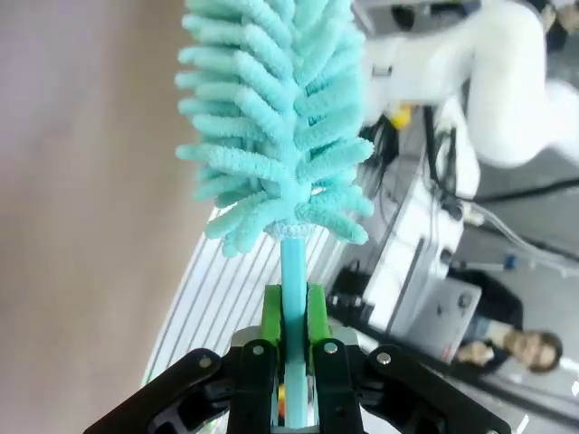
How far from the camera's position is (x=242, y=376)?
0.093m

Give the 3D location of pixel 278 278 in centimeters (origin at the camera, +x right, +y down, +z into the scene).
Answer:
(-2.3, 11.4, 66.1)

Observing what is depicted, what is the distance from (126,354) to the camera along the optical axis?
30.6cm

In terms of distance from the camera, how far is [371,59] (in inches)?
18.34

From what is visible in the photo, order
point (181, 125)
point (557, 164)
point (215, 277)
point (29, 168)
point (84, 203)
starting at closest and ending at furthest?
1. point (29, 168)
2. point (84, 203)
3. point (181, 125)
4. point (215, 277)
5. point (557, 164)

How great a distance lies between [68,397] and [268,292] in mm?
308

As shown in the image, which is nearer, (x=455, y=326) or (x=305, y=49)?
(x=305, y=49)

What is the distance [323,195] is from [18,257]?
262 mm

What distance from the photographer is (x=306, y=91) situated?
0.108 m

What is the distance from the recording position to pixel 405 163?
2.591ft

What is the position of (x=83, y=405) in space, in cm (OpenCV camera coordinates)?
(-23.2, 20.7, 27.6)

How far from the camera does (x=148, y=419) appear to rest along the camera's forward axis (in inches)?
2.82

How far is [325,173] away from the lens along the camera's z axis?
4.31 inches

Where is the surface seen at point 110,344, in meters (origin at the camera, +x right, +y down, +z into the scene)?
(-0.186, 0.127, 0.291)

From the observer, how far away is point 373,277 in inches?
29.40

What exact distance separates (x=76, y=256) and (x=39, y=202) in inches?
2.35

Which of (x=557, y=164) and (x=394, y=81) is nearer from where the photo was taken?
(x=394, y=81)

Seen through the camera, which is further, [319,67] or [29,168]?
[29,168]

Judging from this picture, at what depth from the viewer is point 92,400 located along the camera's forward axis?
11.19 inches

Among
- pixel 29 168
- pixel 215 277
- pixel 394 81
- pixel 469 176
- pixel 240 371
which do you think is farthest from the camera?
pixel 469 176

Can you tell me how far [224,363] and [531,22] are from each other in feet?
1.705

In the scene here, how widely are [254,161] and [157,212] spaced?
22.9cm

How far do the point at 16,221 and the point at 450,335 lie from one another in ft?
3.254
